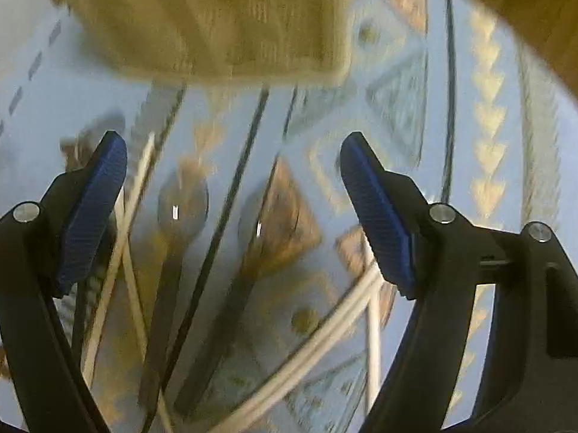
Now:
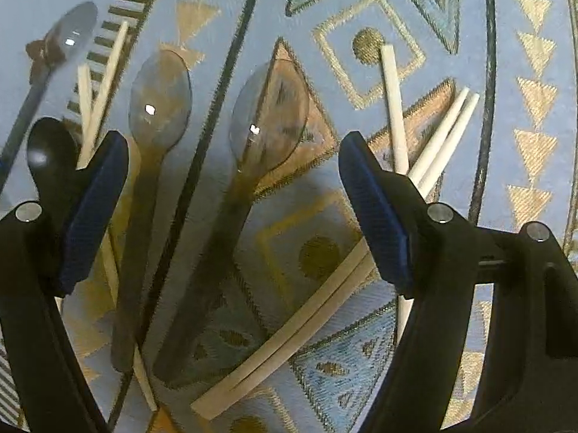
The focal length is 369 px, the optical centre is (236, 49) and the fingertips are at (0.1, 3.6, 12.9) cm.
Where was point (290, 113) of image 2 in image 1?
[285, 214]
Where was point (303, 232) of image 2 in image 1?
[295, 303]
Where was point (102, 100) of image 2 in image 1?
[133, 202]
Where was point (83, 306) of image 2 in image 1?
[114, 358]
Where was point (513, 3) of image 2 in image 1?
[472, 115]
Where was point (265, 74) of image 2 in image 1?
[266, 183]
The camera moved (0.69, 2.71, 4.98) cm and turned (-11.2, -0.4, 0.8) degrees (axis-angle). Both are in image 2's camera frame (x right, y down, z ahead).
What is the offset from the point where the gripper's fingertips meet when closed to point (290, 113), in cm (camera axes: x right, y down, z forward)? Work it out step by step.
Match in image 1: (285, 214)
Lens distortion: too large to triangulate
Depth by eye ~ 16.7 cm
Right of the camera = (x - centre x) * depth / focal length = (290 - 236) * 16.7 / 369 = 2.4 cm
Down from the camera = (y - centre y) * depth / focal length = (113 - 49) * 16.7 / 369 = 2.9 cm
Offset = (right, down, depth) - fingertips = (2.4, 2.9, 16.7) - (0.1, 3.6, 12.9) = (2.3, -0.7, 3.8) cm
Between the fingers? no
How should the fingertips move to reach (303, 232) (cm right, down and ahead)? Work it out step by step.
Match in image 1: (295, 303)
Lens distortion: too large to triangulate
Depth by eye ~ 14.2 cm
Right of the camera ~ 2.9 cm
Down from the camera ~ 7.9 cm
Offset = (right, down, depth) - fingertips = (2.9, 7.9, 14.2) - (0.1, 3.6, 12.9) = (2.8, 4.3, 1.3) cm
Between the fingers? no
